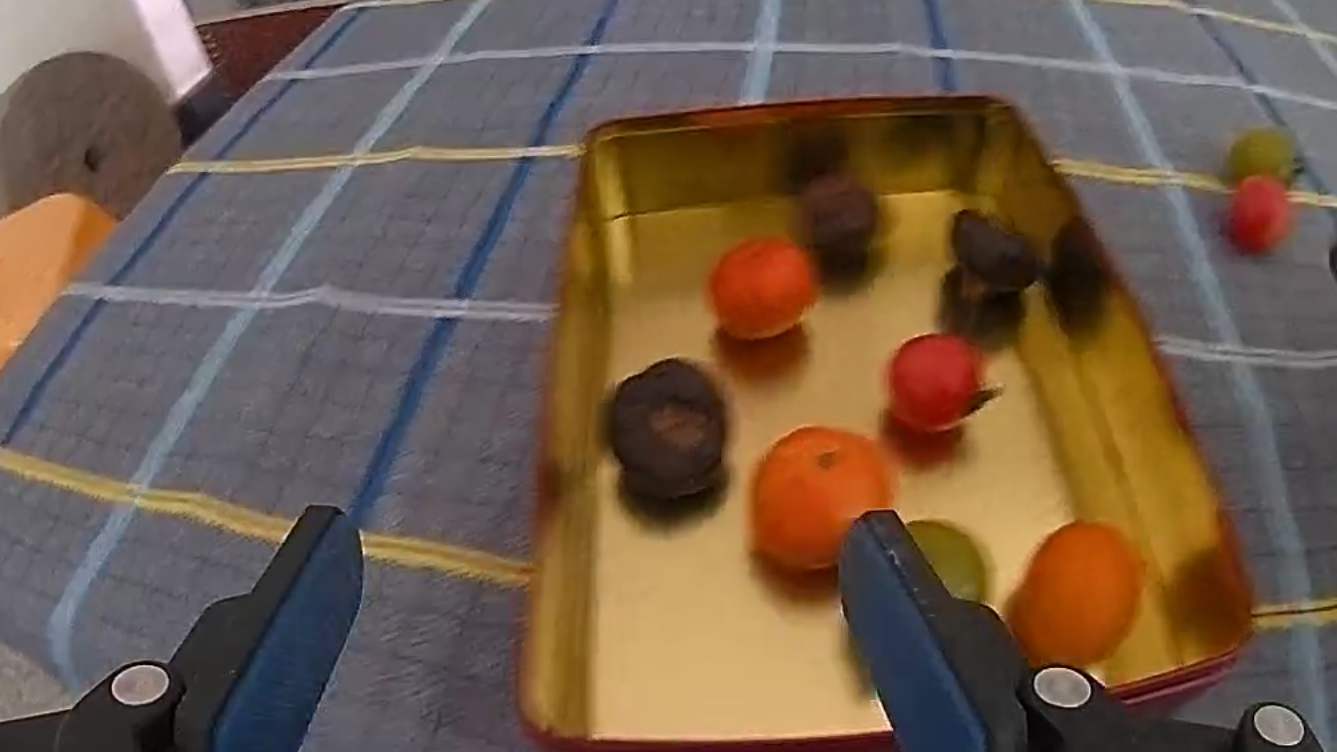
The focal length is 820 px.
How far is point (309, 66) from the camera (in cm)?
54.3
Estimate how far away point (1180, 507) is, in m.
0.182
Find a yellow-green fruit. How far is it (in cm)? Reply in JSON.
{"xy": [1263, 147], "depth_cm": 28.6}
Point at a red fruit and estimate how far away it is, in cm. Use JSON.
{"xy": [937, 376], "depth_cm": 23.8}
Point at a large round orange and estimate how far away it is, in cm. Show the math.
Position in the image: (819, 479)
Endpoints: (757, 552), (867, 438)
Size in pixels = sqrt((867 - 757)**2 + (552 - 438)**2) = 158 px
True size ~ 4.4 cm
Depth = focal length * true size / size in pixels = 820 * 4.4 / 158 = 22.8 cm
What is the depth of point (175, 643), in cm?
23.4
